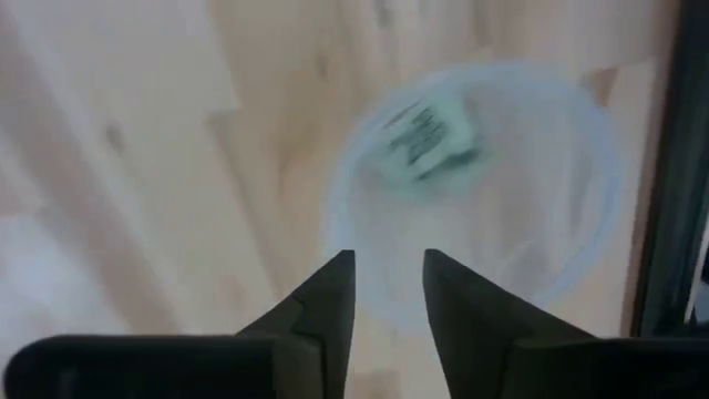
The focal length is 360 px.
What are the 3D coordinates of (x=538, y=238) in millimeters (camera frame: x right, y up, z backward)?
(114, -23, -222)

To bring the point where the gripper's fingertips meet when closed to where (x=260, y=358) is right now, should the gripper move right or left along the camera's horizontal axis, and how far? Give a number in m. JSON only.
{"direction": "left", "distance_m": 0.020}

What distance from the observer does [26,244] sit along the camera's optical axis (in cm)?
20.9

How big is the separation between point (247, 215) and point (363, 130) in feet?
0.272

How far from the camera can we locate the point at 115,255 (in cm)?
21.4

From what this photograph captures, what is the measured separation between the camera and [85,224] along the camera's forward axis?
205 millimetres

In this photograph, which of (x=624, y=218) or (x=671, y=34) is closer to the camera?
(x=671, y=34)

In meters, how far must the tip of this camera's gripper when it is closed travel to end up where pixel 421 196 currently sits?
0.103

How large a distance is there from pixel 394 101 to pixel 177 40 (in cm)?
10.9

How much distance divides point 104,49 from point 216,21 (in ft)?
0.183

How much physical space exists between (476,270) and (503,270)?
0.058 feet

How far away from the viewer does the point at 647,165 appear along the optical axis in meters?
0.204

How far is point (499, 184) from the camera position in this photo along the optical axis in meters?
0.206

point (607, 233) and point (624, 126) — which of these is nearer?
point (624, 126)

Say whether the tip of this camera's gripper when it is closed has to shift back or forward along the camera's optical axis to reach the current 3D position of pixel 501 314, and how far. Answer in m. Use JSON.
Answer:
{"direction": "back", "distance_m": 0.042}

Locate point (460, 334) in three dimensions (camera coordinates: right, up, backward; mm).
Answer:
(23, -29, -77)

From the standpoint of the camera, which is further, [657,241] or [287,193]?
[657,241]

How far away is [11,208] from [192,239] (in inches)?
3.89

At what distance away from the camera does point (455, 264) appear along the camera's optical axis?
0.306 feet

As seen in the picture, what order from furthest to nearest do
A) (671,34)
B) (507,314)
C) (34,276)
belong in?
(34,276) > (671,34) > (507,314)

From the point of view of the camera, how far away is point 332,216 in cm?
21.0

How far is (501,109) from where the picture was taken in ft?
0.618

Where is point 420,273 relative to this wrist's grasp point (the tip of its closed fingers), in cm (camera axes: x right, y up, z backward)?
(3.1, -2.7, -12.0)

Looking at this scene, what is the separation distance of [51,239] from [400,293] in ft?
0.698

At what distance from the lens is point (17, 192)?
0.643ft

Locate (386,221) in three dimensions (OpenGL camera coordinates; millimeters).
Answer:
(18, -11, -213)

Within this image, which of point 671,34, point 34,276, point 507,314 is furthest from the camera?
point 34,276
